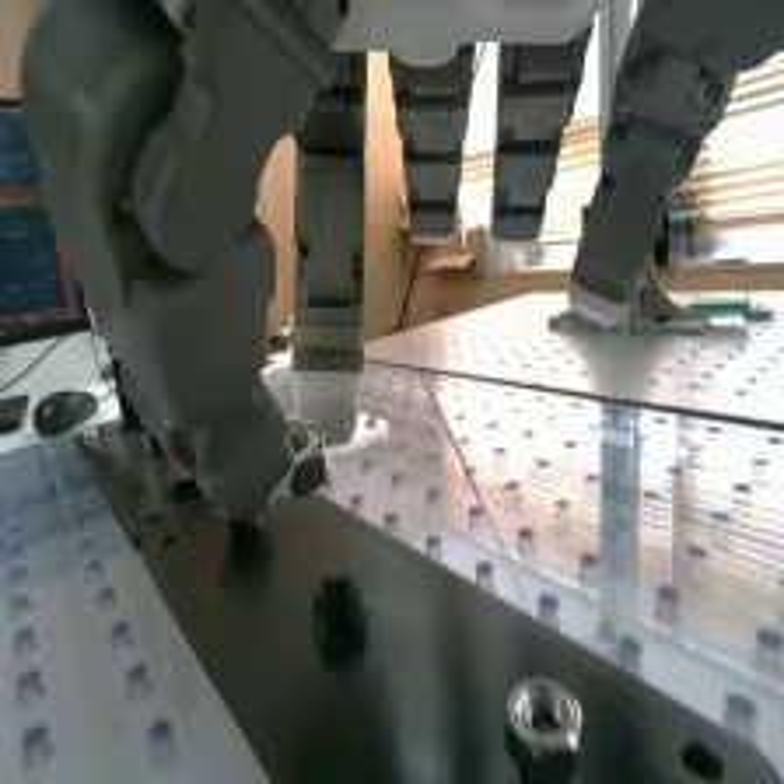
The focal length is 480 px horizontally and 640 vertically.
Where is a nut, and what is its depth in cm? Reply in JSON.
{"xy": [547, 736], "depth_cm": 8.0}
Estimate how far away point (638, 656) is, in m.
0.121
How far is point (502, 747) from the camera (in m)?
0.097
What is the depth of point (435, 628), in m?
0.129
